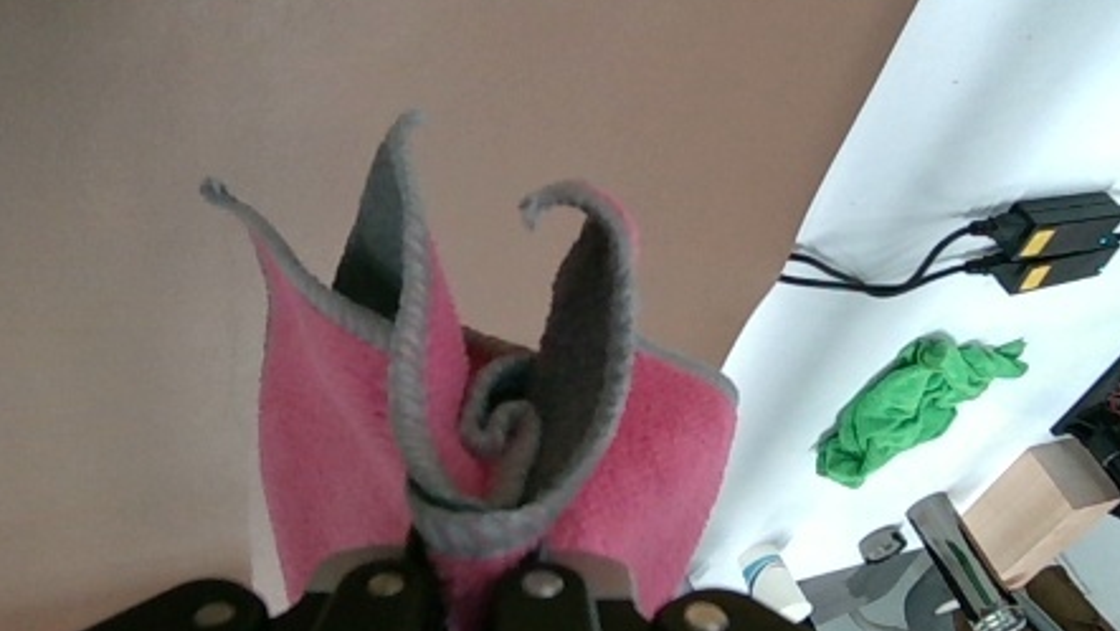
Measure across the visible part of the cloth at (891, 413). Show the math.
Physical size ≈ 20.4 cm
Endpoints: (819, 468), (983, 345)
Size in pixels = √((983 - 819)² + (468 - 345)²) = 205 px
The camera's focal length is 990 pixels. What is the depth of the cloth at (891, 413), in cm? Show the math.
Depth = focal length · physical size / size in pixels = 990 · 20.4 / 205 = 98.5 cm
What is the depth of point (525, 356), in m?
0.181
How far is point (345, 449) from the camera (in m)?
0.174
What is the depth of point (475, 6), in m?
0.484
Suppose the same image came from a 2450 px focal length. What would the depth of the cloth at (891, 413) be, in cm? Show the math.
Depth = focal length · physical size / size in pixels = 2450 · 20.4 / 205 = 243.8 cm
